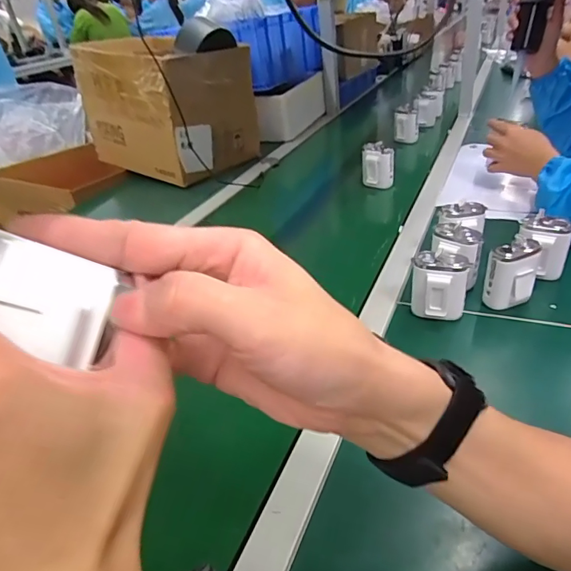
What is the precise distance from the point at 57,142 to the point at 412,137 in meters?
1.053

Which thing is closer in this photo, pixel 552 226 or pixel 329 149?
pixel 552 226

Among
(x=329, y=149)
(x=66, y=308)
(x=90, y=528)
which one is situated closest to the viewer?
(x=90, y=528)

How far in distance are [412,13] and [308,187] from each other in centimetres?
178.5

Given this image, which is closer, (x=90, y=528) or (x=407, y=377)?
(x=90, y=528)

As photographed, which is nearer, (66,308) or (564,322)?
(66,308)

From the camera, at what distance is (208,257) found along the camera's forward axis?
0.625 feet

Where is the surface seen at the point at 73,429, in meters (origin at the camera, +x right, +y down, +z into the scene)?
(-0.065, 0.045, 0.143)

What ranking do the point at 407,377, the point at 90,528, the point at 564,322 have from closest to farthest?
the point at 90,528 → the point at 407,377 → the point at 564,322

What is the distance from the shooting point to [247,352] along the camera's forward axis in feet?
0.545

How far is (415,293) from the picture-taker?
23.01 inches

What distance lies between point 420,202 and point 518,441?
1013 millimetres

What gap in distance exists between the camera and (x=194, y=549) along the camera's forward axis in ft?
1.175

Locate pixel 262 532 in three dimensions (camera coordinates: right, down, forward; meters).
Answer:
(-0.019, 0.212, 0.373)

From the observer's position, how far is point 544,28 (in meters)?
0.864

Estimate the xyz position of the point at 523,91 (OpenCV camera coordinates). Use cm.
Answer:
(85.2, -68.3, 163.0)

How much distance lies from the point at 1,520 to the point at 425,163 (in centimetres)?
139.4

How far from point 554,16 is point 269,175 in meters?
0.712

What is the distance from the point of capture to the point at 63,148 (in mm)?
1510

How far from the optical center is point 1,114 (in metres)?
1.407

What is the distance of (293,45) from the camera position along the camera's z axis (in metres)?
1.406

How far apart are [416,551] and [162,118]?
987 millimetres

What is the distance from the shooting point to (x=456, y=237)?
0.614 m
